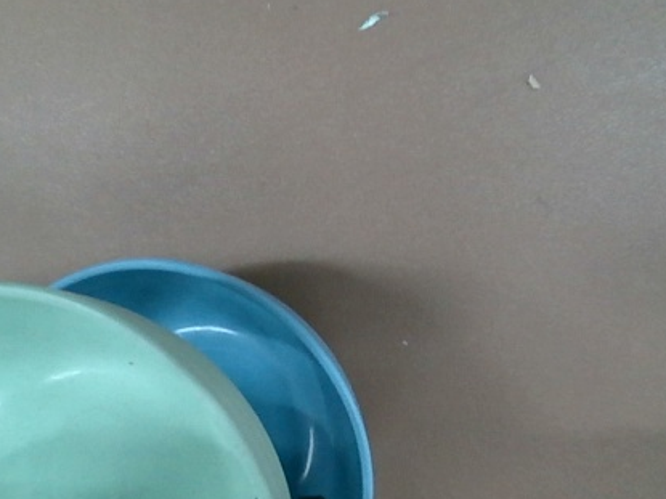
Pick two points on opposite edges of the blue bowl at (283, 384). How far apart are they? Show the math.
True size ≈ 10.3 cm
Opposite edges: (134, 260), (373, 488)
Size in the image = √((373 − 134)² + (488 − 260)²) = 330 px
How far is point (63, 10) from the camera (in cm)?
22.5
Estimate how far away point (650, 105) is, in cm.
19.7
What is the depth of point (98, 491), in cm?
18.4
